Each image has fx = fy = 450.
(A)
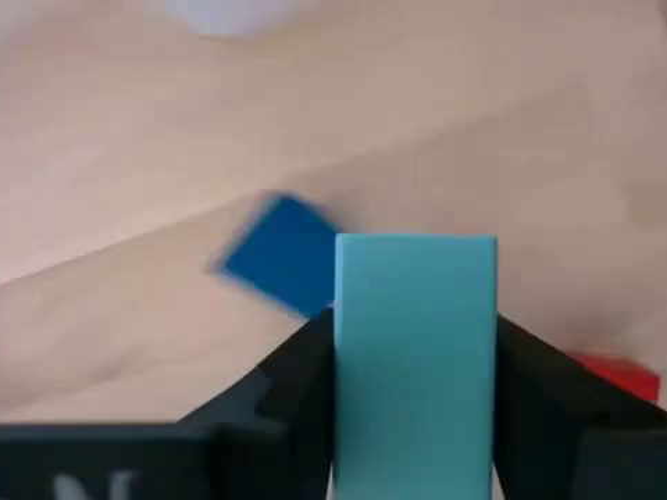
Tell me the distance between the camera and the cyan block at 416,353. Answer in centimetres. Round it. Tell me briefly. The cyan block at 416,353 sits 8 centimetres from the camera.
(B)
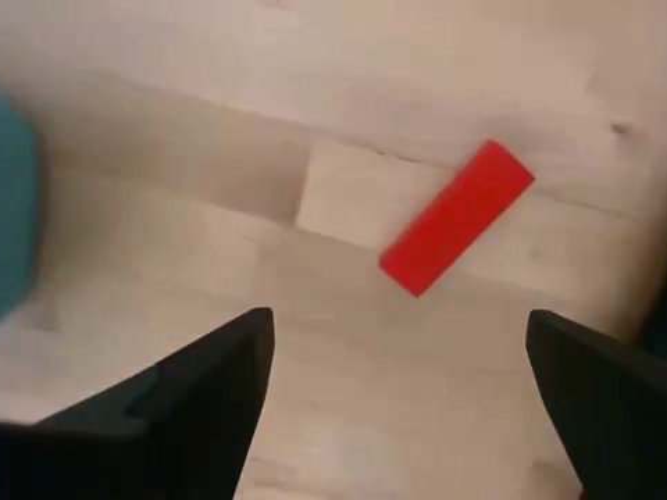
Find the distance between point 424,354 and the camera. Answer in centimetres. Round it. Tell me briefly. The range from the camera to point 424,354 is 23 centimetres.
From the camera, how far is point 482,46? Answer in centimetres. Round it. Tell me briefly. Point 482,46 is at a depth of 18 centimetres.
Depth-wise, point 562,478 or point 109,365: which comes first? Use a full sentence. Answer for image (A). For point 562,478 versus point 109,365, closer to the camera is point 562,478.
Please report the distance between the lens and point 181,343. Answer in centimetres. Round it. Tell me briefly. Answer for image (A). The range from the camera to point 181,343 is 18 centimetres.
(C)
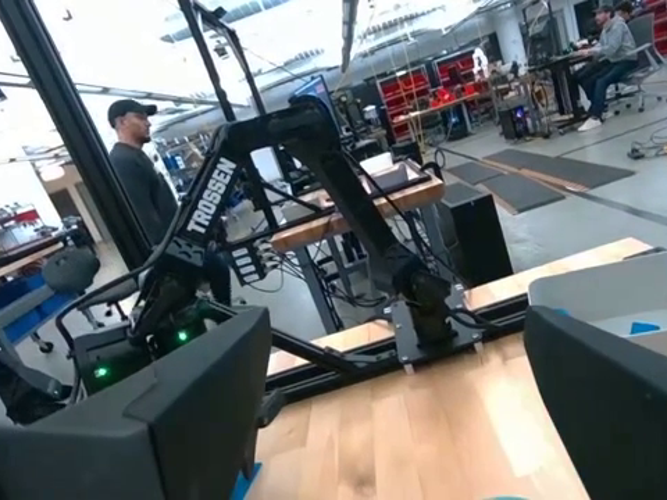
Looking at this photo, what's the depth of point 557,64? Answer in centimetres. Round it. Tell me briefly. Measured from the camera, point 557,64 is 483 centimetres away.
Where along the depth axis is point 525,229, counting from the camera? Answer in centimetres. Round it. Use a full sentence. The estimated depth of point 525,229 from the camera is 305 centimetres.
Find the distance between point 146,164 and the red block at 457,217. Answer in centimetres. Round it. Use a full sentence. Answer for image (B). A straight line from point 146,164 to the red block at 457,217 would be 15 centimetres long.
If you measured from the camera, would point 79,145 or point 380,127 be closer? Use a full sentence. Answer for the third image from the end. Of point 79,145 and point 380,127, nearest the camera position is point 380,127.
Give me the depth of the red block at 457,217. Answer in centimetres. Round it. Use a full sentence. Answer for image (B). In camera coordinates, the red block at 457,217 has a depth of 19 centimetres.
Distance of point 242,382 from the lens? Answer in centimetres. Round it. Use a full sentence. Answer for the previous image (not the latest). Seen from the camera, point 242,382 lies at a depth of 8 centimetres.
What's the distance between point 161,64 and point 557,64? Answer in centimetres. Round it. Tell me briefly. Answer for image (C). From point 161,64 to point 557,64 it is 419 centimetres.
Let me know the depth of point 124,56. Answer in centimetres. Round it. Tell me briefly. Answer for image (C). The z-distance from the camera to point 124,56 is 407 centimetres.
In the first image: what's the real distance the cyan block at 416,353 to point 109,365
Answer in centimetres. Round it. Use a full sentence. The distance from the cyan block at 416,353 to point 109,365 is 15 centimetres.
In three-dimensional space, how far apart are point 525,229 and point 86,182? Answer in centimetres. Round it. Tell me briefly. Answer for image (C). As the crow flies, point 525,229 to point 86,182 is 296 centimetres.
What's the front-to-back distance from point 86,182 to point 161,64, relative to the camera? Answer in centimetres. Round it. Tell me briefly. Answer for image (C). Relative to point 86,182, point 161,64 is further back by 362 centimetres.
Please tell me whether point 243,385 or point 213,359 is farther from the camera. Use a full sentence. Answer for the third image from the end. Comparing point 243,385 with point 213,359, the object at greater depth is point 213,359.
